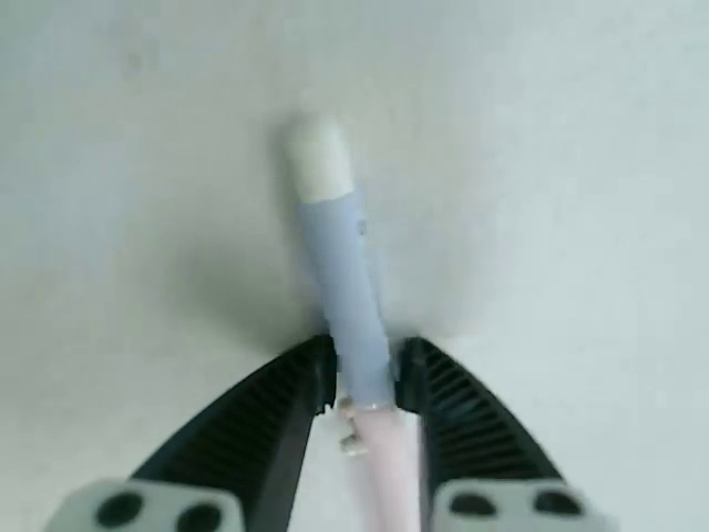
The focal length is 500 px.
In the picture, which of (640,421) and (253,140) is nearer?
(253,140)

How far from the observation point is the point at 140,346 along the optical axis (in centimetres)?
11.7

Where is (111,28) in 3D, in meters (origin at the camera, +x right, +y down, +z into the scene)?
(-0.047, -0.044, 0.092)

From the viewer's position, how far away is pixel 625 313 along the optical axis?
0.432 ft

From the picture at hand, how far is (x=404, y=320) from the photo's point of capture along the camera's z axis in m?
0.12

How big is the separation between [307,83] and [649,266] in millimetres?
95

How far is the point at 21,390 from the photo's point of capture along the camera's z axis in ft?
0.39

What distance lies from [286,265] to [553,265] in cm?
6.5

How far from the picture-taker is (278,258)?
0.11 meters

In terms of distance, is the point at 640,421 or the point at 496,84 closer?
the point at 496,84

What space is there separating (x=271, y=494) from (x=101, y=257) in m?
0.06

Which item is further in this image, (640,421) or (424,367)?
(640,421)

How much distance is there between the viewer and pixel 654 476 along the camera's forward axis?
157 millimetres

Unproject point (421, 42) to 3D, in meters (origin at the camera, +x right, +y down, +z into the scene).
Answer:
(0.011, -0.045, 0.100)

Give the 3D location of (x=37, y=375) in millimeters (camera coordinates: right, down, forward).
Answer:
(-77, 25, 117)

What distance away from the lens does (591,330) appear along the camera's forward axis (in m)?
0.13

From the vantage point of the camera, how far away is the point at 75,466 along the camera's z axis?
0.13m

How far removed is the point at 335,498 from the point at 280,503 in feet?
0.19

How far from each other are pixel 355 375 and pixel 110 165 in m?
0.07

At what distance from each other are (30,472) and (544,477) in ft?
0.41

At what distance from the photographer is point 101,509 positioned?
0.234 ft
